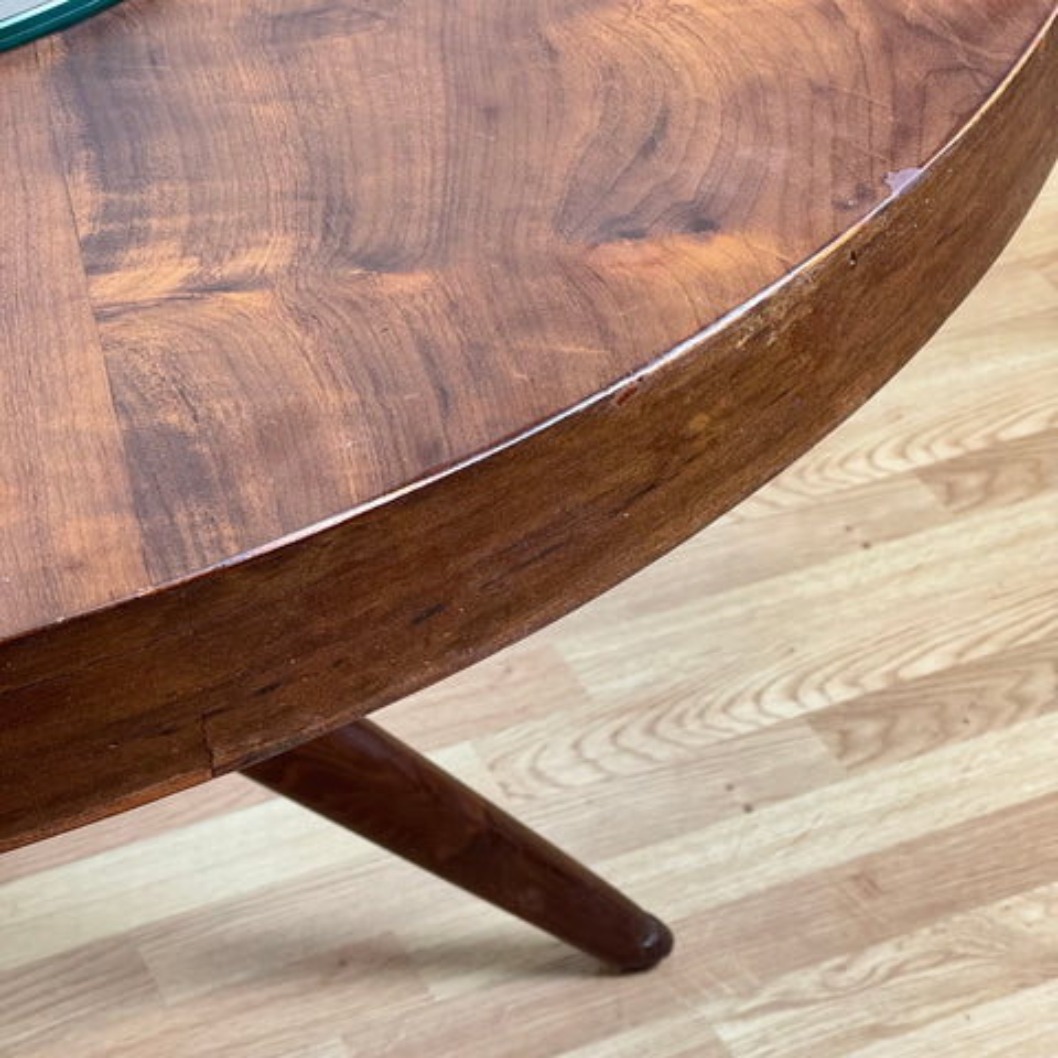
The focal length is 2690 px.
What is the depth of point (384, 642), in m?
0.984
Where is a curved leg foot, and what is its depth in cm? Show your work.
Position in the image: (461, 840)
Edge pixels: (289, 752), (668, 951)
Span in the image = √((668 - 289)² + (951 - 752)²) = 428 px
Physical span ≈ 24.0 cm
Depth = focal length · physical span / span in the image = 2690 · 24.0 / 428 = 150.8 cm
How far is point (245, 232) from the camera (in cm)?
104.4
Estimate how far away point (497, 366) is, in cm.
99.2
